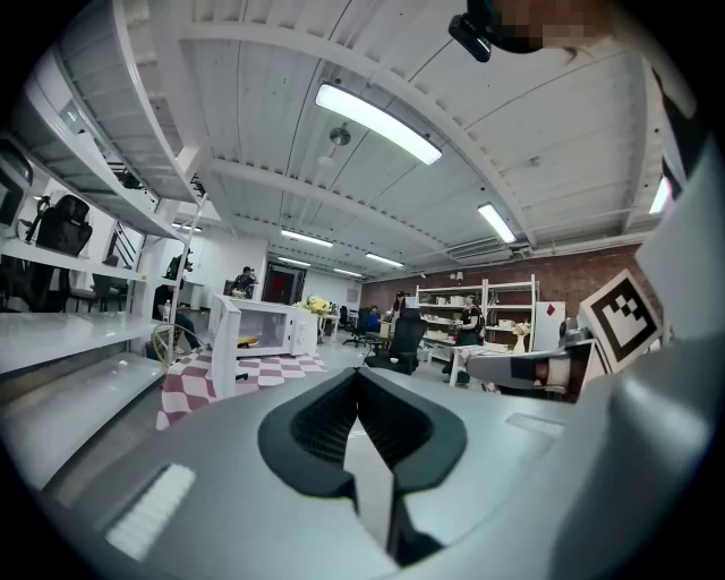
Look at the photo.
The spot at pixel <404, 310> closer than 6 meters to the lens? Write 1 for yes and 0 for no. 1
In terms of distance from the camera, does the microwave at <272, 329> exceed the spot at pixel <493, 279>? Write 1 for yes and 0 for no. 0
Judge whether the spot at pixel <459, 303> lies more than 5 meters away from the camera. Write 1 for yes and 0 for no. 0
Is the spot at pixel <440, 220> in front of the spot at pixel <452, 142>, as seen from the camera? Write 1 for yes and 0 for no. 0
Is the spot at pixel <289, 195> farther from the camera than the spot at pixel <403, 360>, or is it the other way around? spot at pixel <289, 195>
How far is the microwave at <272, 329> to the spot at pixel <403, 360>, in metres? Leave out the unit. 1.64
